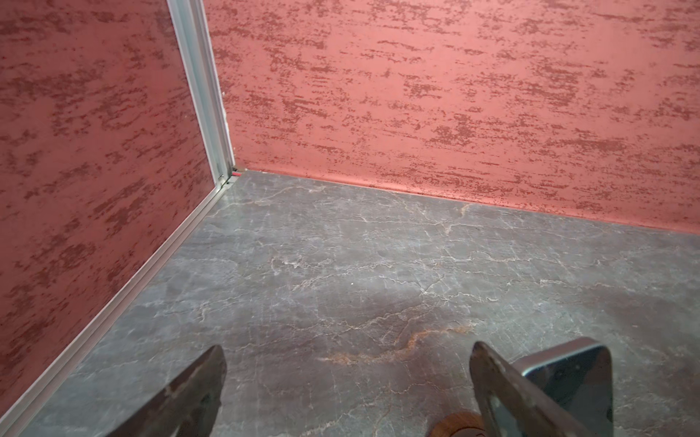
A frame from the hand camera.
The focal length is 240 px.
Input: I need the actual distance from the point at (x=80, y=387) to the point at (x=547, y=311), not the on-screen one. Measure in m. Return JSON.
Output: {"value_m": 0.483}
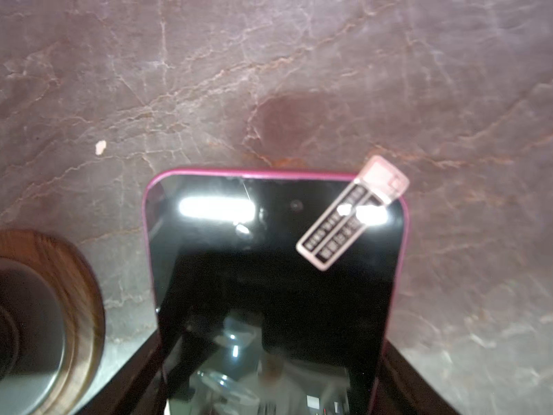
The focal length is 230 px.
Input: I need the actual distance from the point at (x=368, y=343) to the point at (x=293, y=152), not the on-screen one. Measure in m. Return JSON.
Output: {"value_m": 0.083}
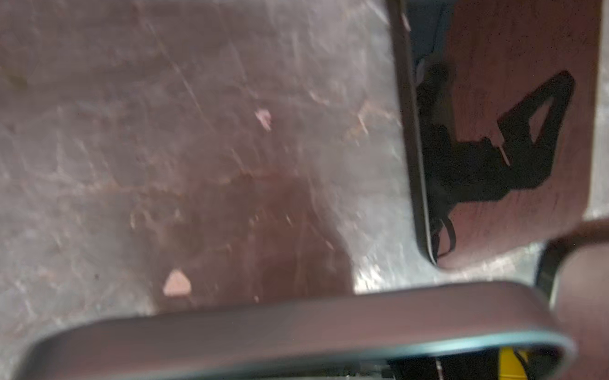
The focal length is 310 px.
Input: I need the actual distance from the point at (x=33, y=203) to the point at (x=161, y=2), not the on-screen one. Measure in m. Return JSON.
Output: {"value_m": 0.066}
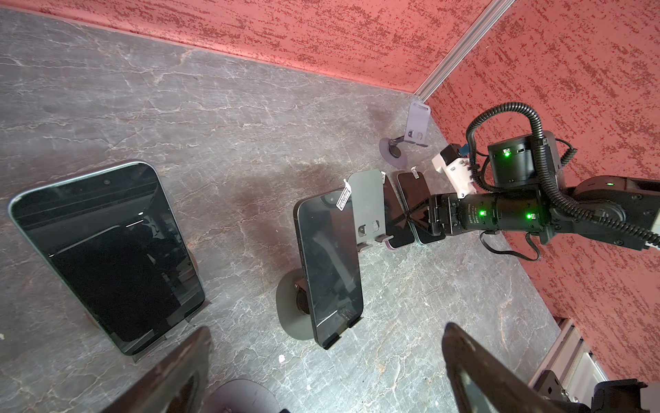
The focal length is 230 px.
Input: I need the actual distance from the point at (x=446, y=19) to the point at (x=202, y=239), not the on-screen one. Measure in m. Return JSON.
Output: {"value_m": 0.744}
